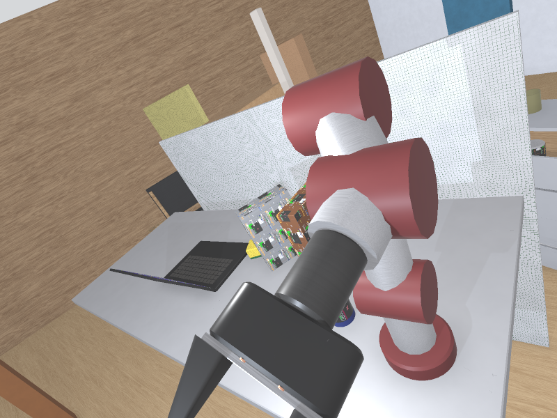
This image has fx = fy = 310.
### Give me the depth of the laptop at (202, 265). Measure in m. A rough figure will do.
1.13 meters

### Guess how far the box at (268, 226) is from the lens. Measure in m. A rough figure will do.
0.89 meters

### How far back from the lens is pixel (0, 380), in m? A rough figure will do.
1.67 meters

